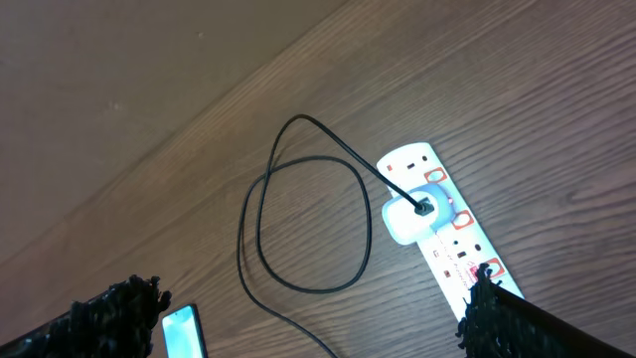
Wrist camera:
the point at (x=386, y=316) camera range (centimeters): 37.6
nearer to lens (the point at (x=496, y=36) / the point at (x=125, y=235)): point at (x=496, y=36)
the point at (x=124, y=116) camera depth (centimeters): 54.2
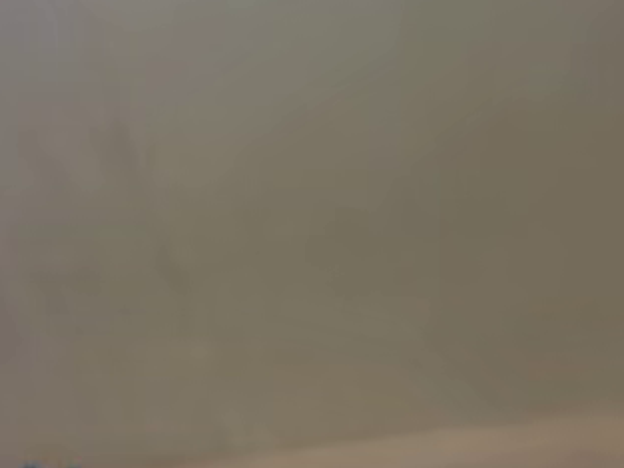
the point at (x=509, y=16) camera range (centimeters): 44.3
nearer to lens (the point at (x=196, y=413) / the point at (x=172, y=4)): point at (x=172, y=4)
the point at (x=18, y=38) camera depth (centimeters): 50.6
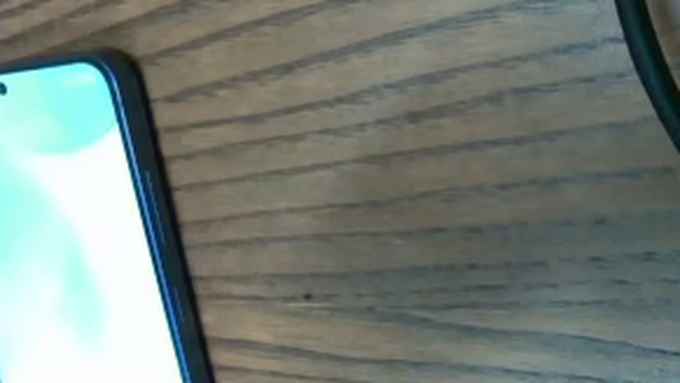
the point at (x=211, y=311) camera range (centimeters): 19.8
the point at (x=531, y=351) camera depth (centimeters): 15.9
